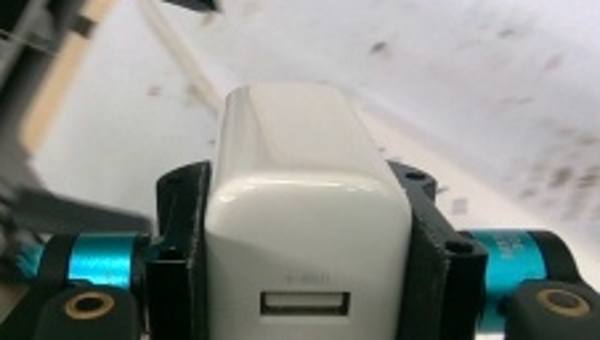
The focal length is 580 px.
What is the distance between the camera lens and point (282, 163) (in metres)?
0.083

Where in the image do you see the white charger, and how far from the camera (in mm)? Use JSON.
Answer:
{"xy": [306, 277], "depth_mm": 85}

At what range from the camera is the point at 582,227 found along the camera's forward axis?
0.928 feet

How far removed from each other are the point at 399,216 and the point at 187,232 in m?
0.030

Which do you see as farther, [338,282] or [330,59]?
[330,59]

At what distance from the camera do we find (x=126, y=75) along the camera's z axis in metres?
0.512

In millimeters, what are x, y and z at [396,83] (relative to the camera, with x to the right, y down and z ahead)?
(57, -52, 357)

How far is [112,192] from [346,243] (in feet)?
1.408

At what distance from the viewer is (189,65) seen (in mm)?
466

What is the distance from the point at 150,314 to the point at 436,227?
43 mm

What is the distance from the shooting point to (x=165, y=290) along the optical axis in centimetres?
7.6

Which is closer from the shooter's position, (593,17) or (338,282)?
(338,282)

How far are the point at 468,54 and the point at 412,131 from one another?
2.05 inches

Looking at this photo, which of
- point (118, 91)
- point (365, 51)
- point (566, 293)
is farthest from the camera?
point (118, 91)

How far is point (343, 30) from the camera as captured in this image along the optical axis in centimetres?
38.9

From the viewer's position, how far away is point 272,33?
1.393ft

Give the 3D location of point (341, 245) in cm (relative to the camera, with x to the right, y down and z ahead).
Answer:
(0.6, 1.1, 8.4)

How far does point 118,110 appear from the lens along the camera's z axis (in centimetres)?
50.6
